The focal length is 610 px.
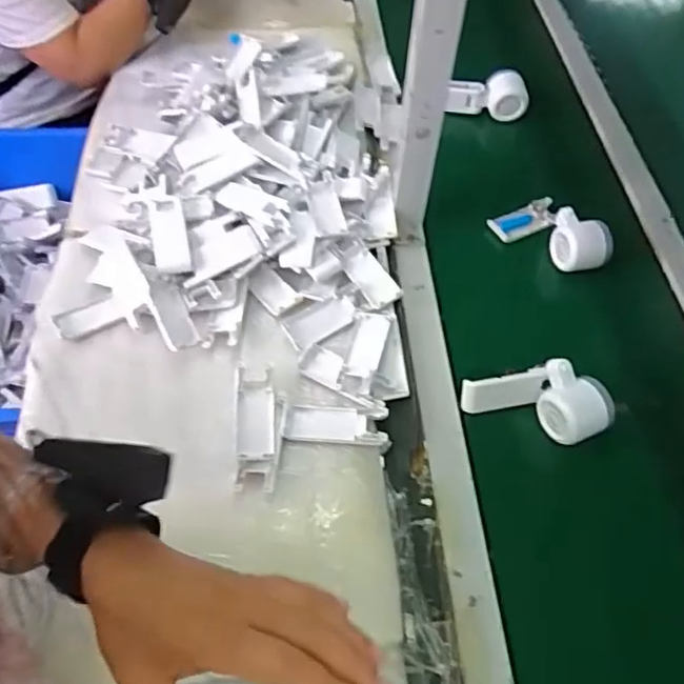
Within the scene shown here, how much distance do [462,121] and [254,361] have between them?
54.2 cm

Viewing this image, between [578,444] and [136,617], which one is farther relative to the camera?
[578,444]

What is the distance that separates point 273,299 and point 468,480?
11.62 inches

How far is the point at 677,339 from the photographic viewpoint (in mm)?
720

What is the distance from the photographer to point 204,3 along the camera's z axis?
3.610 feet

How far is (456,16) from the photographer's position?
57.0cm

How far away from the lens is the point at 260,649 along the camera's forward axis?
0.311m

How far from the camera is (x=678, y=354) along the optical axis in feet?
2.350

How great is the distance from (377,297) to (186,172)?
0.956 ft

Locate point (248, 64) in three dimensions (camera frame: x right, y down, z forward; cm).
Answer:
(-12.9, -38.4, 85.0)

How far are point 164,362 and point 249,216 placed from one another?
0.640 ft

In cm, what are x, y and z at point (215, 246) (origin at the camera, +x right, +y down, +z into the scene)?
(-14.5, -10.9, 70.3)

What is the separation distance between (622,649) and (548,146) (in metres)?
0.684

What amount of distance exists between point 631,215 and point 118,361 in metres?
0.714

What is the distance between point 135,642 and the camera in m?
0.319

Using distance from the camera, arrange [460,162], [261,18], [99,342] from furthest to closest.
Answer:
[261,18]
[460,162]
[99,342]

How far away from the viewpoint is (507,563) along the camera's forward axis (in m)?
0.578

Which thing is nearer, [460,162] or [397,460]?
[397,460]

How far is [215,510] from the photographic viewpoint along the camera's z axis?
22.18 inches

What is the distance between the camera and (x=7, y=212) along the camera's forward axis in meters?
1.008

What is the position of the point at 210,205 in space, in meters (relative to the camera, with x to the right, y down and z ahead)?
(-0.154, -0.160, 0.724)

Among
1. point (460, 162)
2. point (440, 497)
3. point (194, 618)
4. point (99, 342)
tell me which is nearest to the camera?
point (194, 618)

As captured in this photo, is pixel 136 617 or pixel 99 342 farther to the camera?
pixel 99 342
